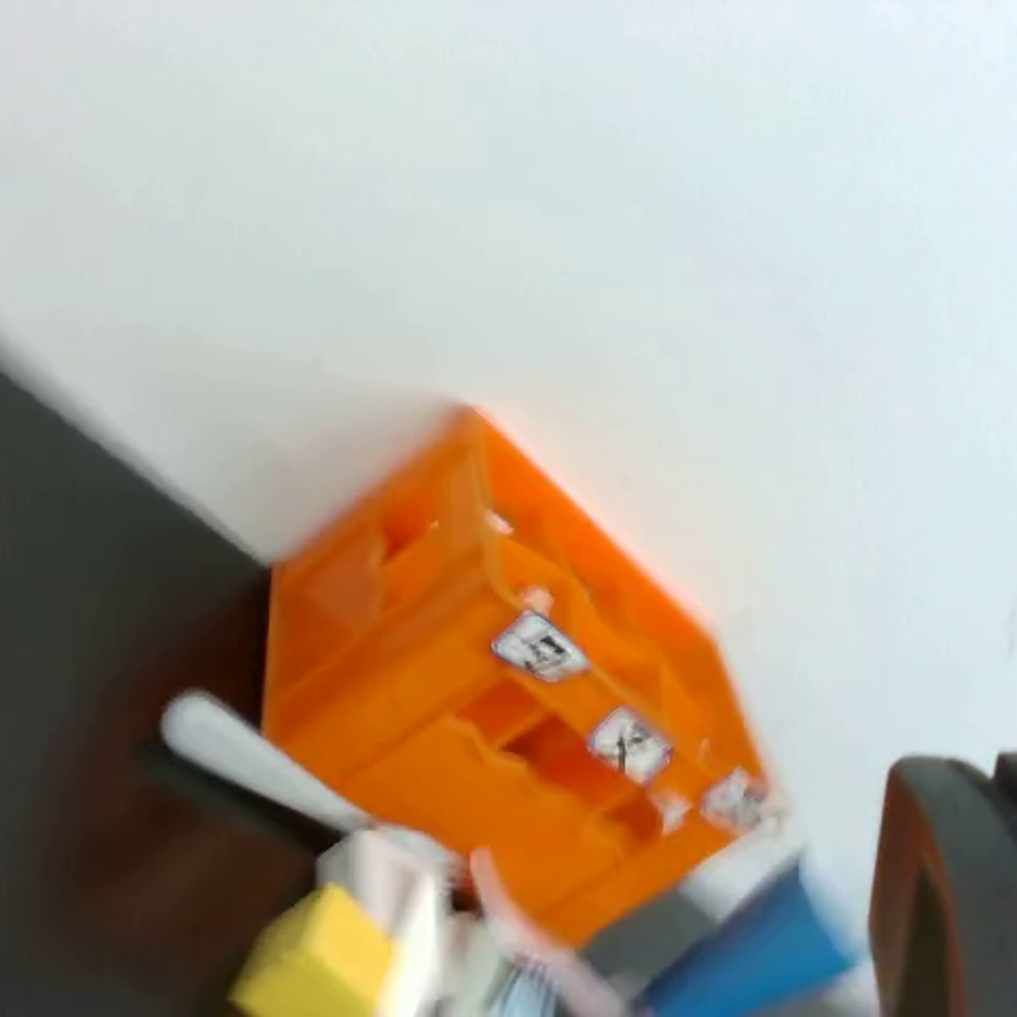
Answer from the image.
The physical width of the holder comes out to 22.7 cm.
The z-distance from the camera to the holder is 48.3 cm.
